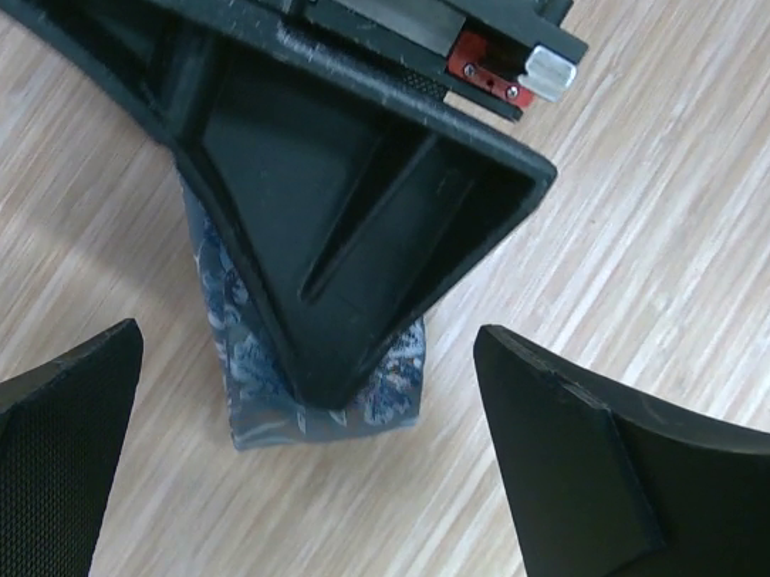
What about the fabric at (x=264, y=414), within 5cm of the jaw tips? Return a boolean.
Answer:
True
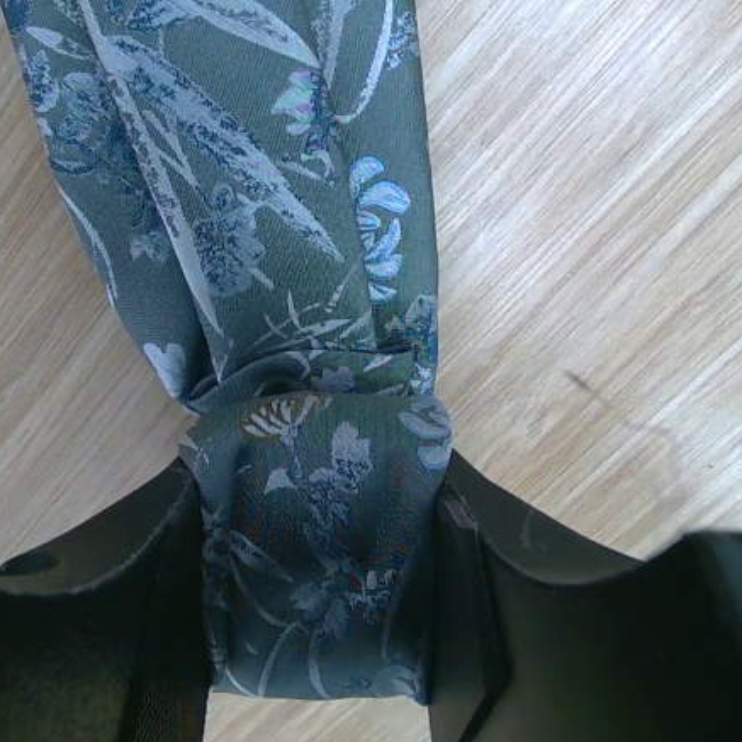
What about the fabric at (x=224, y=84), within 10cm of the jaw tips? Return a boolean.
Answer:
True
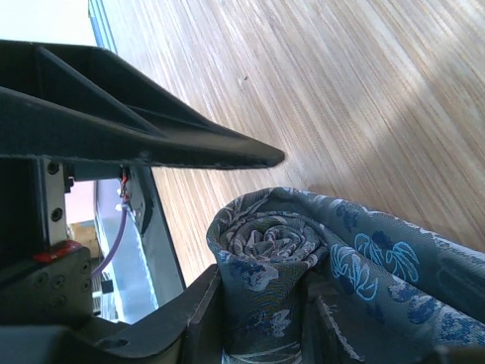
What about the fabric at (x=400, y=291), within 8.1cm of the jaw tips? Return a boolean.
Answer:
True
